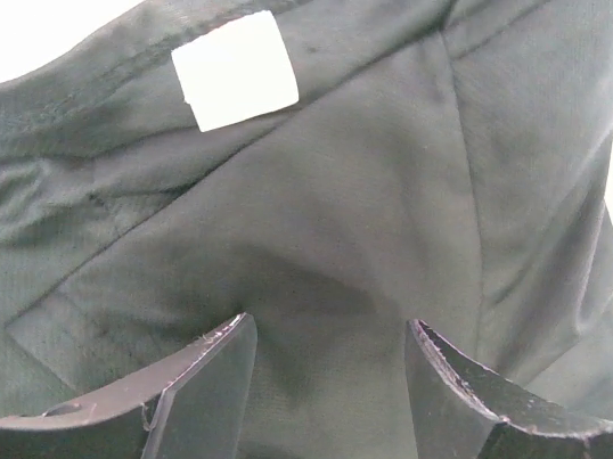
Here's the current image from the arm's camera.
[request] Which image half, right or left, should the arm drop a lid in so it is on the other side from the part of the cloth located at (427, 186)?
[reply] left
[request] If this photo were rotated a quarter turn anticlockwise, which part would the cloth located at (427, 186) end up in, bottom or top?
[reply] top
